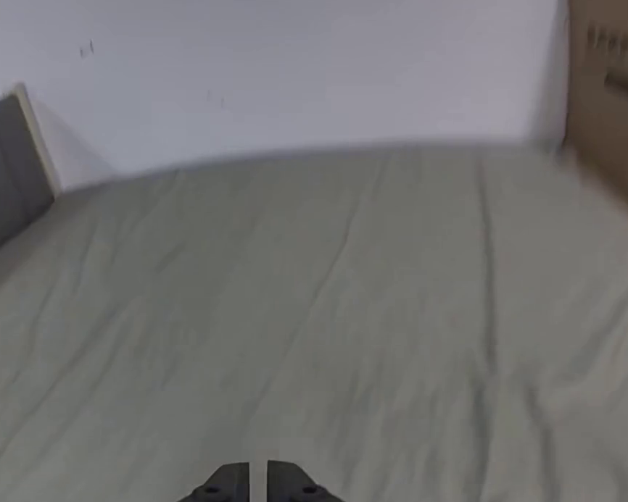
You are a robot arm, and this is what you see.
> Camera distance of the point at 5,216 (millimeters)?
about 900 mm
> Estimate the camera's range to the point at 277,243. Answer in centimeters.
about 65.7 cm
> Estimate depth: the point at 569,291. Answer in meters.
about 0.481 m
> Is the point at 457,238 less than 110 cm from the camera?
yep
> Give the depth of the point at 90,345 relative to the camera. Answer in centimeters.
about 48.2 cm
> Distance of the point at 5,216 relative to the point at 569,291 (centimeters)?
about 124.4 cm
